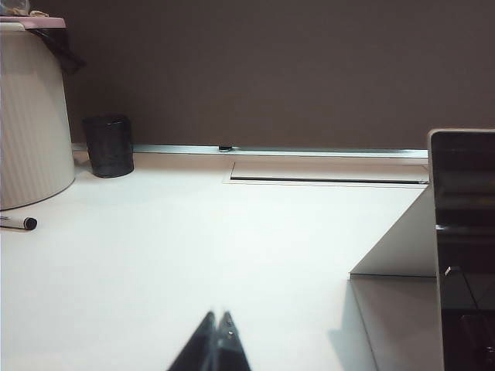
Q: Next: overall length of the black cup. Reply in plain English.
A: I'd guess 11.1cm.
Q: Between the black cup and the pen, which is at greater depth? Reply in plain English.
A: The black cup sits farther back.
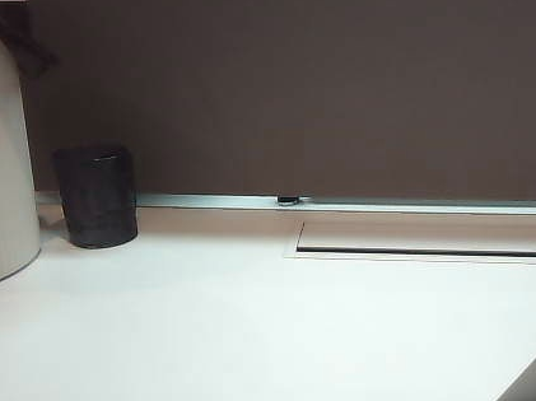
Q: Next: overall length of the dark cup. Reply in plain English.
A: I'd guess 11.1cm.
